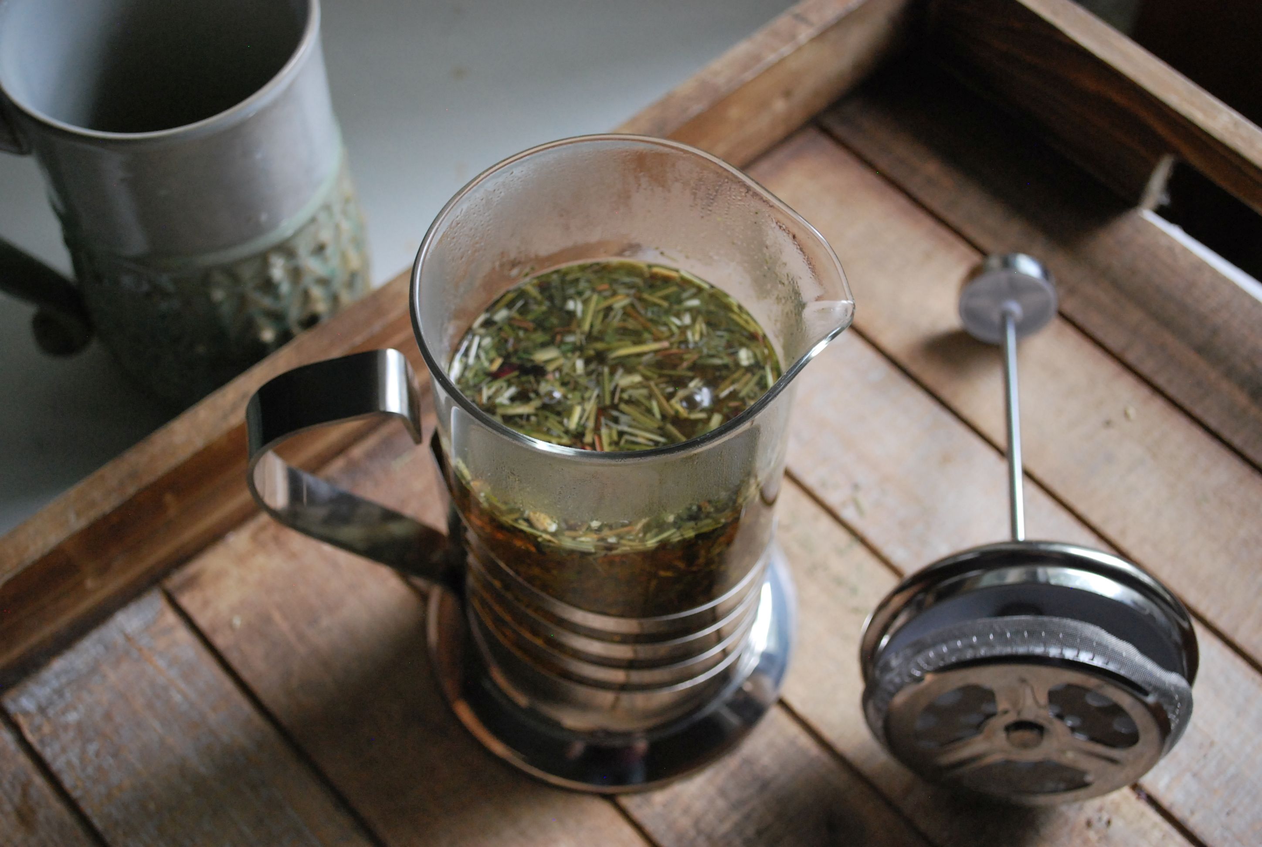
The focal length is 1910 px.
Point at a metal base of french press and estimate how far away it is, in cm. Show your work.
Position in the image: (615, 750)
Opposite edges: (456, 715), (779, 692)
Size in the image = sqrt((779 - 456)^2 + (715 - 692)^2) = 324 px
Physical size: about 7.4 cm
Distance from the camera = focal length * physical size / size in the image = 1910 * 7.4 / 324 = 43.6 cm
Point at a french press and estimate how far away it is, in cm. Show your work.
Position in the image: (581, 600)
Opposite edges: (576, 787), (591, 140)
Size in the image = sqrt((591 - 576)^2 + (787 - 140)^2) = 647 px
Physical size: about 13.0 cm
Distance from the camera = focal length * physical size / size in the image = 1910 * 13.0 / 647 = 38.4 cm
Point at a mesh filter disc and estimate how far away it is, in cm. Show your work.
Position in the image: (1026, 708)
Opposite edges: (865, 701), (1188, 716)
Size in the image = sqrt((1188 - 865)^2 + (716 - 701)^2) = 323 px
Physical size: about 6.6 cm
Distance from the camera = focal length * physical size / size in the image = 1910 * 6.6 / 323 = 39.0 cm
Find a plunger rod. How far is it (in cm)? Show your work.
Position in the image: (1013, 419)
Opposite edges: (1009, 303), (1019, 540)
Size in the image = sqrt((1019 - 1009)^2 + (540 - 303)^2) = 237 px
Physical size: about 5.7 cm
Distance from the camera = focal length * physical size / size in the image = 1910 * 5.7 / 237 = 45.9 cm
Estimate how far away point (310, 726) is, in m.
0.43
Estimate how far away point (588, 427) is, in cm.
37.9
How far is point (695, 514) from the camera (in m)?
0.36
